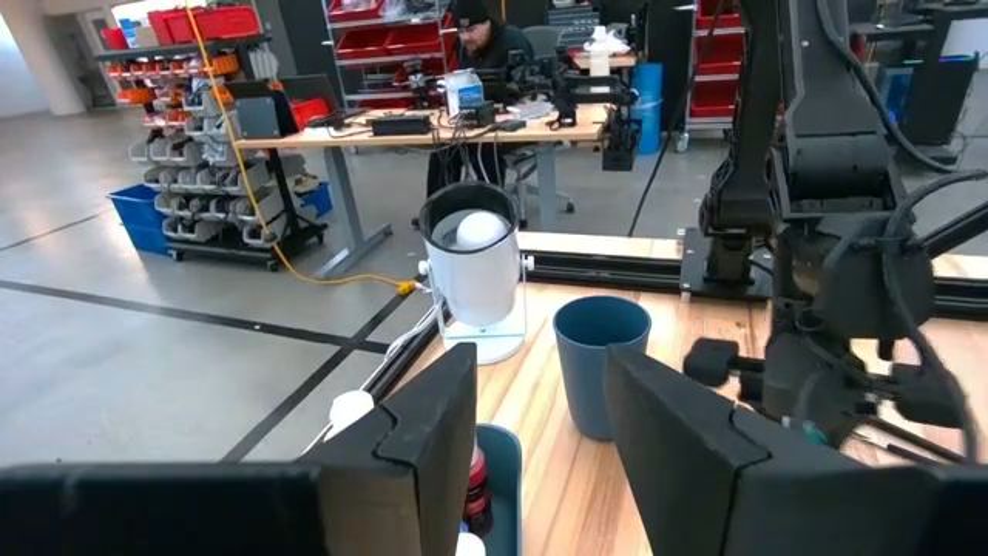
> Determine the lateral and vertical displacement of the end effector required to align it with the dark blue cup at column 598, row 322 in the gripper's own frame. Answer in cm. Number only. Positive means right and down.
[8.5, 14.4]
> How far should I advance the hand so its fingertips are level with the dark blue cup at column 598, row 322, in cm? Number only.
34.2
